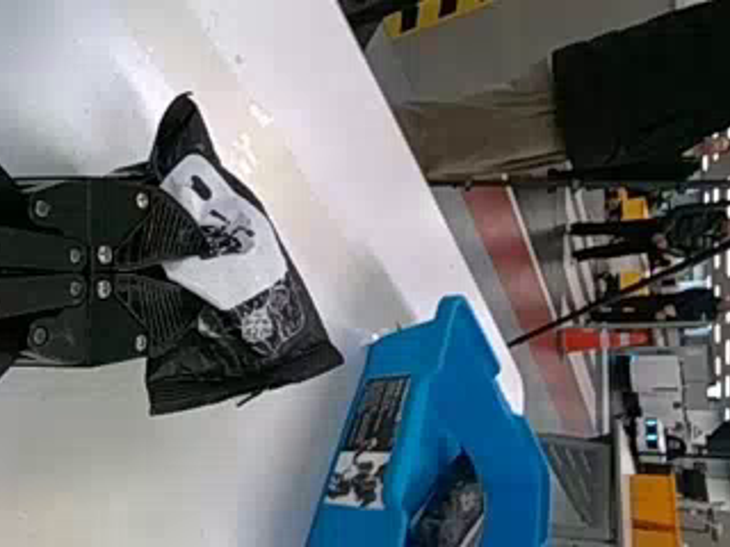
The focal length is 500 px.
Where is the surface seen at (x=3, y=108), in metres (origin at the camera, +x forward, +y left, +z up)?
(0.188, 0.141, 0.065)

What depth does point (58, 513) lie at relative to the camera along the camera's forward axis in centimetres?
18.5

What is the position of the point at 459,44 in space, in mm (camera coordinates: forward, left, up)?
(2209, -423, 1031)

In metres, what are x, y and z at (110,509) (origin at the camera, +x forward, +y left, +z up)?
(0.202, 0.106, -0.098)

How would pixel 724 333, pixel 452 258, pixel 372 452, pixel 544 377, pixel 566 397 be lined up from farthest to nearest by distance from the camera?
pixel 724 333
pixel 566 397
pixel 544 377
pixel 452 258
pixel 372 452

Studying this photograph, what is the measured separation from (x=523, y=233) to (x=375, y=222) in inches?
150.87

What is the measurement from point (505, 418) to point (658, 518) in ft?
6.12

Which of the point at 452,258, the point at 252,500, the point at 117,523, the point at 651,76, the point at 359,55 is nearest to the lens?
the point at 117,523

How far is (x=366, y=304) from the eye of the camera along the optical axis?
391mm

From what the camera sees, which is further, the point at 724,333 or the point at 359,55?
the point at 724,333

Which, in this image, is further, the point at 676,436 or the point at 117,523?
the point at 676,436

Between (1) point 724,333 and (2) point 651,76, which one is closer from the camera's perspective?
(2) point 651,76

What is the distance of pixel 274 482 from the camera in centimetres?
28.3

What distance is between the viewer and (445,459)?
46.1 cm

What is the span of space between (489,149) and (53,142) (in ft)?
4.15

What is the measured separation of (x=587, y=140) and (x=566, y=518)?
2725 millimetres

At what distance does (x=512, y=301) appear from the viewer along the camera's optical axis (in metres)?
3.63

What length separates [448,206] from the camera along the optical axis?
2821 millimetres

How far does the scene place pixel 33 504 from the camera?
17.8 centimetres

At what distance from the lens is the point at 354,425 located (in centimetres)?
33.0

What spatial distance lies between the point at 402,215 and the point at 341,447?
0.751ft

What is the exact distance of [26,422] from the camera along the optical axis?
0.18 metres

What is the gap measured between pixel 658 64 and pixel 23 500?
1.29 m
